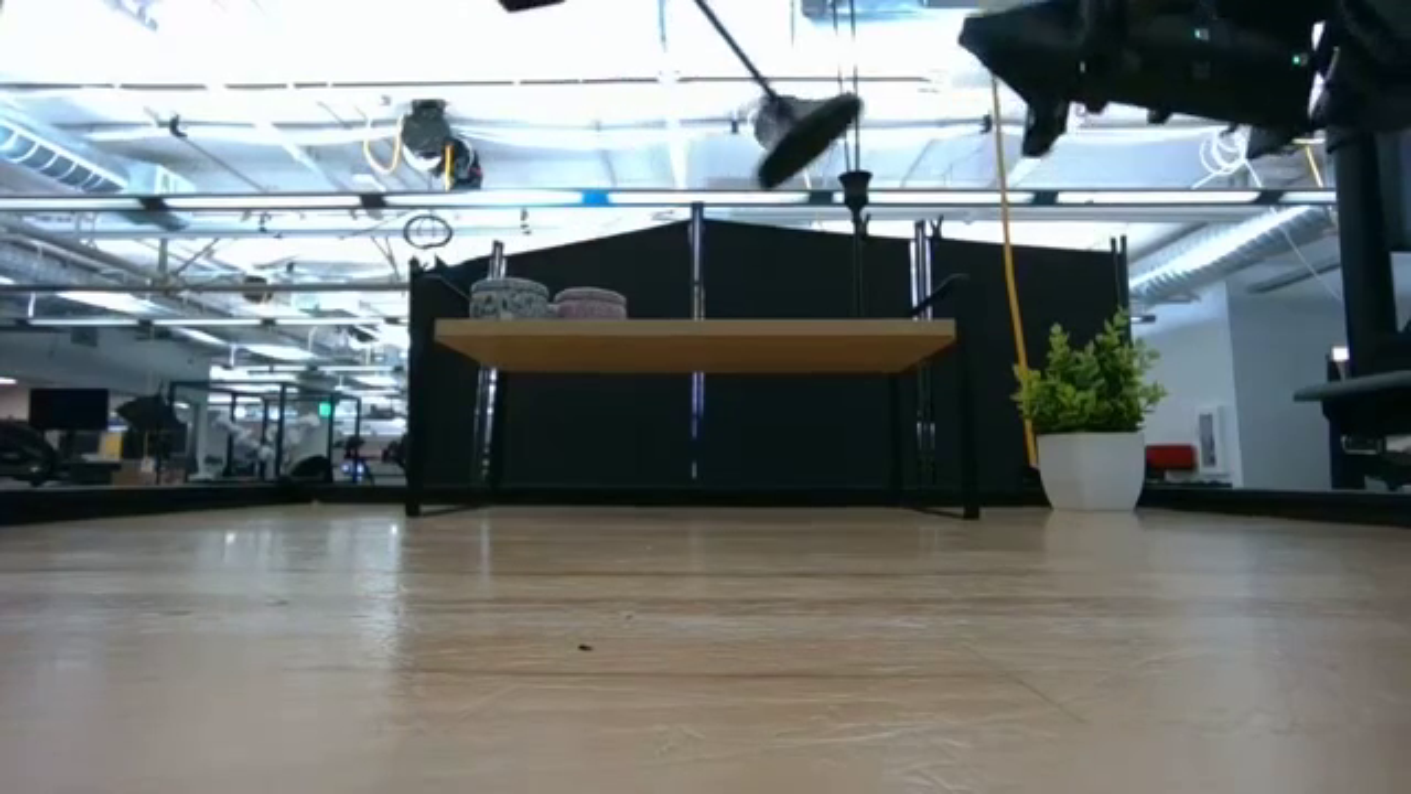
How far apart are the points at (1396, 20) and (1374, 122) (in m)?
0.068
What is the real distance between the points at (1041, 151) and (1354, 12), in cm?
18.1
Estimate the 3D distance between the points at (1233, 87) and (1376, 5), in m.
0.070
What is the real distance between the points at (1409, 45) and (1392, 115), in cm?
5.6
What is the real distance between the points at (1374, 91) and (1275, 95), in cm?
4.7
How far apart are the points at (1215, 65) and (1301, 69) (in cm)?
4.8
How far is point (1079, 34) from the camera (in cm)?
43.6
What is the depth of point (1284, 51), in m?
0.435
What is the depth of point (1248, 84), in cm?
44.2
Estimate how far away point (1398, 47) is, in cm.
38.9
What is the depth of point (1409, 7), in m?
0.392
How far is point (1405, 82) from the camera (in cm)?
39.8
